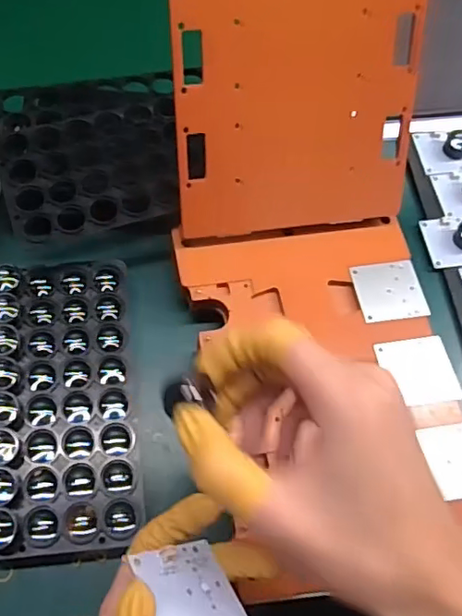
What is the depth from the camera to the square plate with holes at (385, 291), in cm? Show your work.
Edge pixels: (356, 297), (422, 289)
Physical span parallel to the image plane ≈ 4.7 cm
Apparent span = √((422 − 356)² + (297 − 289)²) = 66 px
Focal length ≈ 560 px
Distance = focal length × physical span / apparent span = 560 × 4.7 / 66 = 39.9 cm
